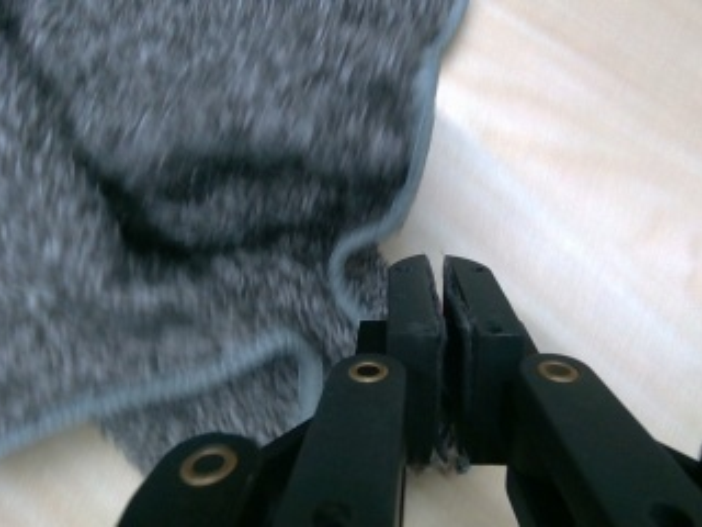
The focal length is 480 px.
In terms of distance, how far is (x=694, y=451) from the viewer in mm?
124

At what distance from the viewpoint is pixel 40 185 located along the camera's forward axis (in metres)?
0.126

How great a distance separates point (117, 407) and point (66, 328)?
0.022 meters

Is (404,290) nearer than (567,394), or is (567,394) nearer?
(567,394)

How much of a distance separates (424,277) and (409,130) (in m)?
0.061

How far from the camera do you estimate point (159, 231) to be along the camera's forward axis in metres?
0.127

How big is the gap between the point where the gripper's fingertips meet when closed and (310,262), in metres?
0.036

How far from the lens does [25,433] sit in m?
0.109

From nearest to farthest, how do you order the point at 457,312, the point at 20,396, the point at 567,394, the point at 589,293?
1. the point at 567,394
2. the point at 457,312
3. the point at 20,396
4. the point at 589,293

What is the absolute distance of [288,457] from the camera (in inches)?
2.58

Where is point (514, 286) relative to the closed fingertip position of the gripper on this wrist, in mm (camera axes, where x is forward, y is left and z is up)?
(30, -31, -1)

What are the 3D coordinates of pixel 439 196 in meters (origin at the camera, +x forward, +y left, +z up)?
(0.151, -0.029, 0.021)

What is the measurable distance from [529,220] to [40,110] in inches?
5.63

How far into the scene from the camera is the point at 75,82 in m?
0.141

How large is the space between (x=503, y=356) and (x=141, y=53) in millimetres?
135

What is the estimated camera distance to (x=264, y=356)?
11.8 cm

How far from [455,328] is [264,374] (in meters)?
0.053

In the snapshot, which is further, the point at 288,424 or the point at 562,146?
the point at 562,146

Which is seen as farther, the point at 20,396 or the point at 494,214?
the point at 494,214

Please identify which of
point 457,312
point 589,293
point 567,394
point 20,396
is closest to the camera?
point 567,394

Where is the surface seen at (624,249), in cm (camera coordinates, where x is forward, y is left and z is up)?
(14.2, -8.6, 0.5)

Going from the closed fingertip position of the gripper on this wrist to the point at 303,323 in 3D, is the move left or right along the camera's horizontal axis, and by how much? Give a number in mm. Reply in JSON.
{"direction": "left", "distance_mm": 31}

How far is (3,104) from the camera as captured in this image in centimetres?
13.5

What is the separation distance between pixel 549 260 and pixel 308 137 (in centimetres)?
8.1

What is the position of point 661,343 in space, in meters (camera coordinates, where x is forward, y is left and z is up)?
(0.133, -0.092, -0.024)

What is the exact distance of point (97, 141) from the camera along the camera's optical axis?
132mm

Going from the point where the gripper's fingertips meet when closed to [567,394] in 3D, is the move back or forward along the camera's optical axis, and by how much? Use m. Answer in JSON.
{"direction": "back", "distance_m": 0.048}
